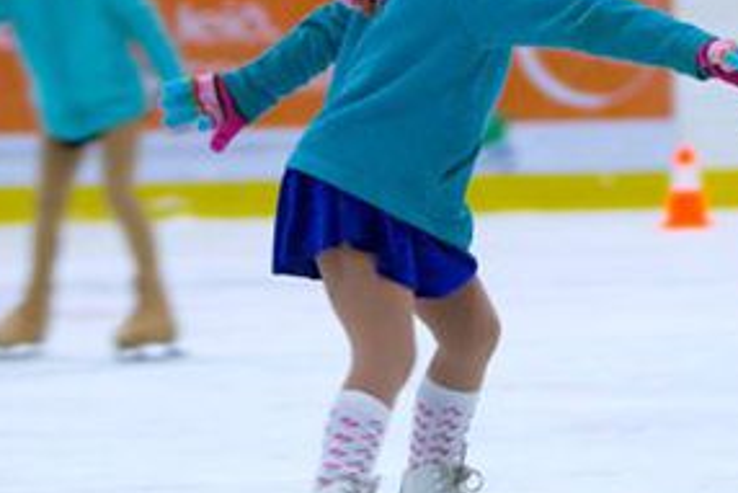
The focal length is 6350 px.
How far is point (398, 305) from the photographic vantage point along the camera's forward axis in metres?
8.73

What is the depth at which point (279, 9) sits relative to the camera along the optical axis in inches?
925

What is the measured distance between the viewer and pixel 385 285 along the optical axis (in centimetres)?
872

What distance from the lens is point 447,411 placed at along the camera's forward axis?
9187 mm

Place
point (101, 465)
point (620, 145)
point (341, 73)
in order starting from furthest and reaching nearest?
point (620, 145), point (101, 465), point (341, 73)

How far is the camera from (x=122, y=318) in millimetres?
17290

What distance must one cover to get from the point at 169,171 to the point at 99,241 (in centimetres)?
152

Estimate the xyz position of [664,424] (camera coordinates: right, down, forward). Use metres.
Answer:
(0.58, 0.35, 12.52)

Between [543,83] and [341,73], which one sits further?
[543,83]

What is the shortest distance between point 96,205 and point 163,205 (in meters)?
0.39

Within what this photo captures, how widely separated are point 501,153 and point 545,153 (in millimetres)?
185

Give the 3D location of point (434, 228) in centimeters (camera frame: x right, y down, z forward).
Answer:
(9, -2, 872)

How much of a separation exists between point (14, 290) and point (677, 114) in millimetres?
4694

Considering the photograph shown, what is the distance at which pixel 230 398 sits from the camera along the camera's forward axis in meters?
13.7

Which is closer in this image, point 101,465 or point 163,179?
point 101,465

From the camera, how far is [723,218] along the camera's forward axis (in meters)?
22.0

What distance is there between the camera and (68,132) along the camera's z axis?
15.9m

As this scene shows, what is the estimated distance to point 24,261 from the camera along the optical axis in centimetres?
2056

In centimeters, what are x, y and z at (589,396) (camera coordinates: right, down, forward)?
(47, 32, 1342)

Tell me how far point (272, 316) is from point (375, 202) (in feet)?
27.2

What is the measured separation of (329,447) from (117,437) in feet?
12.6

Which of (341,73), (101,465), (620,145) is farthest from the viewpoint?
(620,145)
